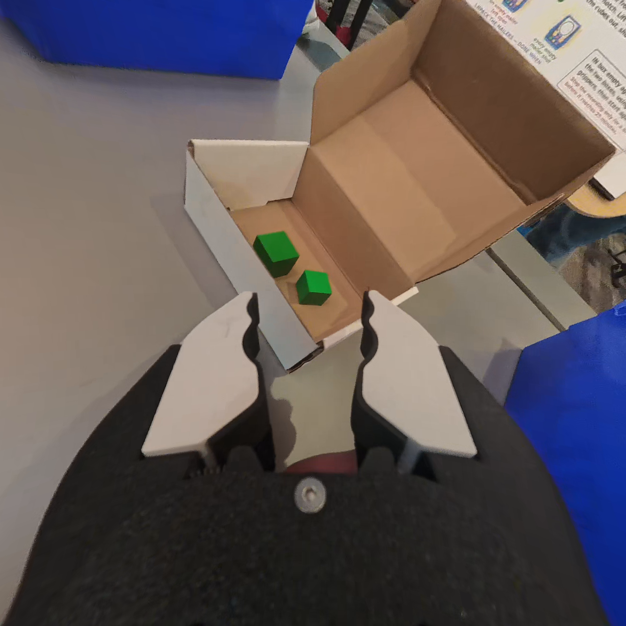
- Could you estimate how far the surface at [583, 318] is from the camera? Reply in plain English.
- The camera is 45.5 cm from the surface at [583, 318].
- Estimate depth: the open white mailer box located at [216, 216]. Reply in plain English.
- 17.1 cm.
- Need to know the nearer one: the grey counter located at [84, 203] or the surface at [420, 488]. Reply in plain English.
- the surface at [420, 488]
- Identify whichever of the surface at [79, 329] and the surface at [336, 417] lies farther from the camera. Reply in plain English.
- The surface at [336, 417] sits farther back.
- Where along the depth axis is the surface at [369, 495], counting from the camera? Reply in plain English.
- It's about 4.9 cm away.
